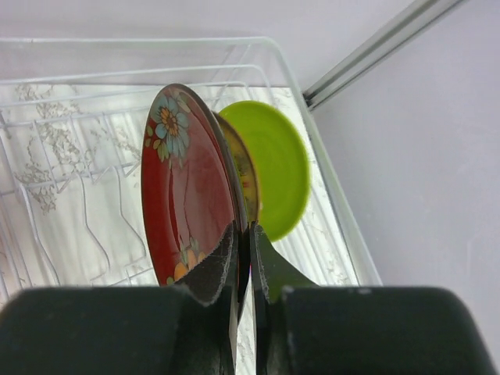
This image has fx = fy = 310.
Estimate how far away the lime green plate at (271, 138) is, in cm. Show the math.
True size ≈ 12.9 cm
Edge pixels: (251, 101), (296, 224)
Size in pixels = √((296 − 251)² + (224 − 101)²) = 131 px
Distance = focal length × true size ÷ size in pixels = 310 × 12.9 ÷ 131 = 30.5 cm
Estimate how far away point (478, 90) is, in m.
0.347
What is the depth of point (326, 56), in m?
0.445
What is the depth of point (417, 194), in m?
0.426
